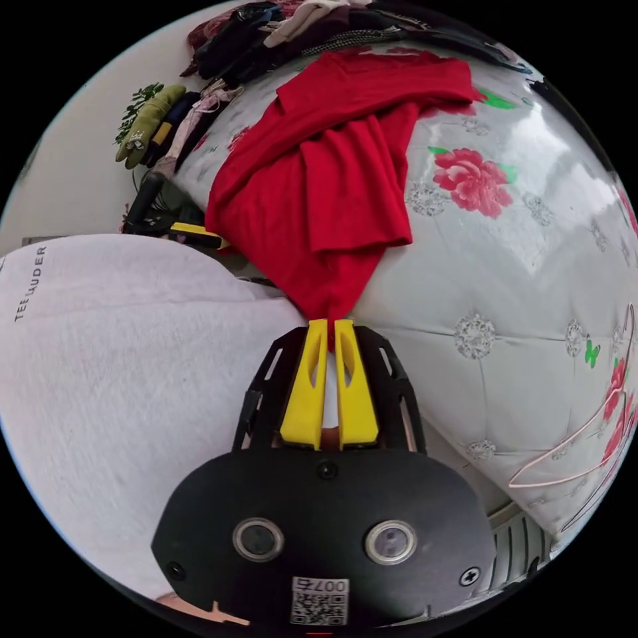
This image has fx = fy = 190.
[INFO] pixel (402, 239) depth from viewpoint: 124 millimeters
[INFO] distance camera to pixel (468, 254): 106 millimeters
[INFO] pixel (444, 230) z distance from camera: 113 millimeters
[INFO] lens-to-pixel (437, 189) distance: 111 millimeters
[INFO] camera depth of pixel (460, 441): 114 millimeters
